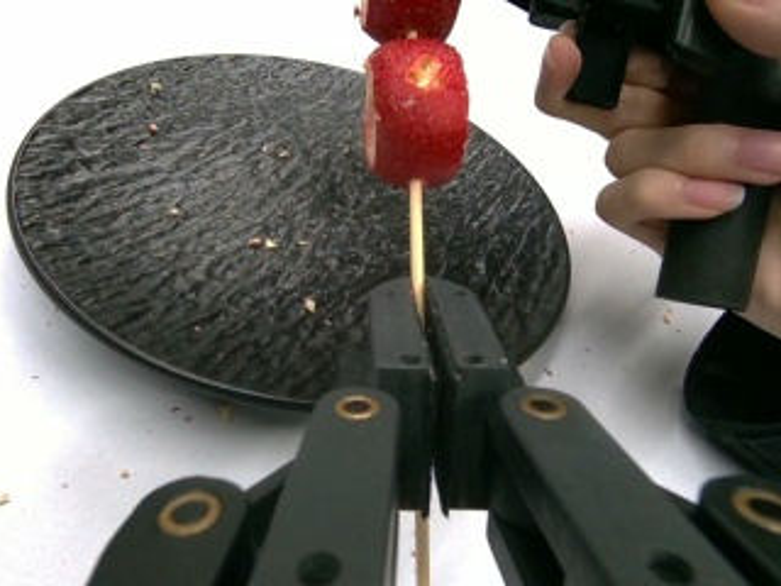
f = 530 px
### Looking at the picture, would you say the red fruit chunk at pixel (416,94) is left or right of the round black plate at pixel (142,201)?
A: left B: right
B: right

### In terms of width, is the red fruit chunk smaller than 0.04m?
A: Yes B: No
A: Yes

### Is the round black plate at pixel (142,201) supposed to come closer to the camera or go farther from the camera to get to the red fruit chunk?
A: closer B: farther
A: closer

